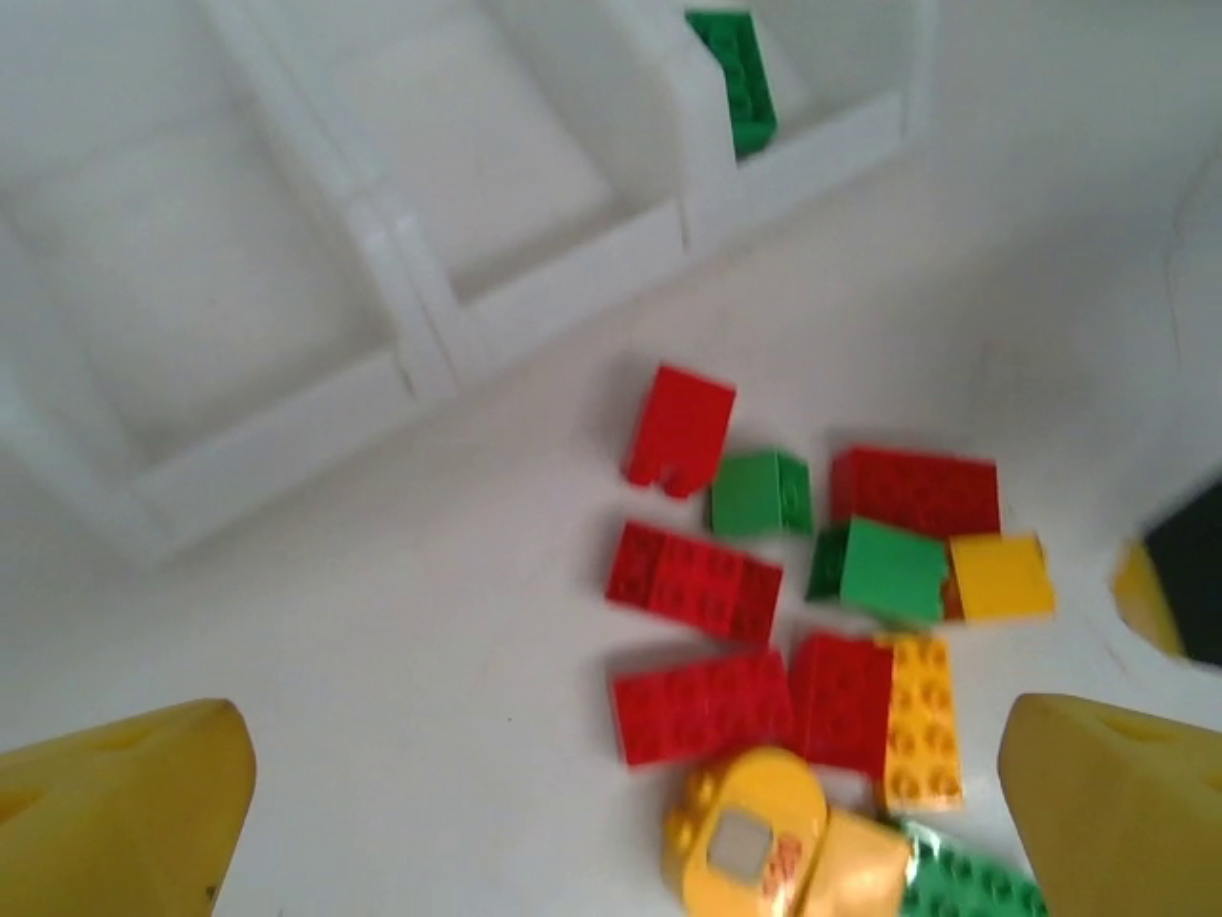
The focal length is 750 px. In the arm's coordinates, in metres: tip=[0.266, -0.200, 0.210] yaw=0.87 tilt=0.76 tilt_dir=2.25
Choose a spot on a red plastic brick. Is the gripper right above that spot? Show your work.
Red plastic brick: at (728, 705)
Spot straight below the gripper: (531, 706)
Gap right in the picture: about 0.069 m
Gap up in the picture: about -0.001 m
Picture right, in the arm's axes = (cos(yaw), sin(yaw)) = (cos(0.87), sin(0.87)) = (0.645, 0.764)
Picture up, in the arm's axes = (-sin(yaw), cos(yaw)) = (-0.764, 0.645)
Move = gap right * picture right + gap up * picture up = 0.069 * (0.645, 0.764) + (-0.001) * (-0.764, 0.645) = (0.045, 0.052) m
Target = tip + move = (0.266, -0.200) + (0.045, 0.052) = (0.311, -0.148) m
Length of the move = sqrt(0.045^2 + 0.052^2) = 0.069 m
Lined up (within 0.02 m)? 0.069 >= 0.02, so no
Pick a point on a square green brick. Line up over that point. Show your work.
Square green brick: at (760, 488)
Spot straight below the gripper: (531, 706)
Gap right in the picture: about 0.083 m
Gap up in the picture: about 0.077 m
Picture right, in the arm's axes = (cos(yaw), sin(yaw)) = (cos(0.87), sin(0.87)) = (0.645, 0.764)
Picture up, in the arm's axes = (-sin(yaw), cos(yaw)) = (-0.764, 0.645)
Move = gap right * picture right + gap up * picture up = 0.083 * (0.645, 0.764) + 0.077 * (-0.764, 0.645) = (-0.005, 0.113) m
Target = tip + move = (0.266, -0.200) + (-0.005, 0.113) = (0.261, -0.087) m
Length of the move = sqrt((-0.005)^2 + 0.113^2) = 0.113 m
Lined up before moving (within 0.02 m)? 0.113 >= 0.02, so no
